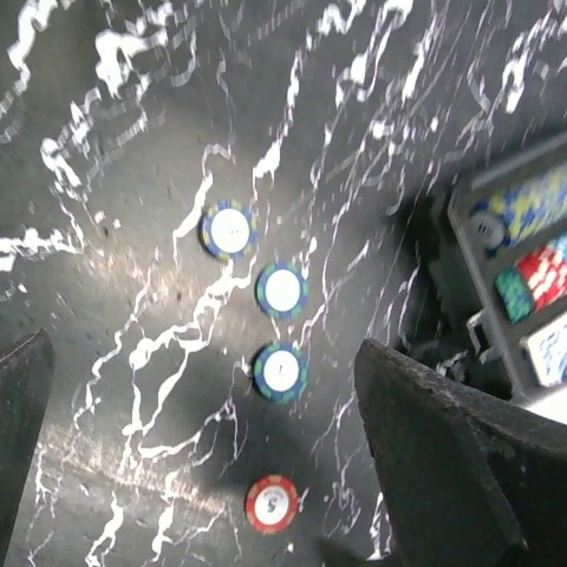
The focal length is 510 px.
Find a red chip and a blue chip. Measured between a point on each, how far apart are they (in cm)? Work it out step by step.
Red chip: at (271, 501), depth ≈ 35.8 cm
Blue chip: at (278, 369), depth ≈ 35.8 cm
Difference in the image plane ≈ 9.3 cm
Depth difference = 35.8 - 35.8 = 0.0 cm
Distance = √(difference in the image plane² + depth difference²) = √(9.3² + 0.0²) = 9.3 cm
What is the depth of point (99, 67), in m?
0.329
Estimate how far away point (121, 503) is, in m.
0.327
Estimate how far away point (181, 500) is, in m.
0.340
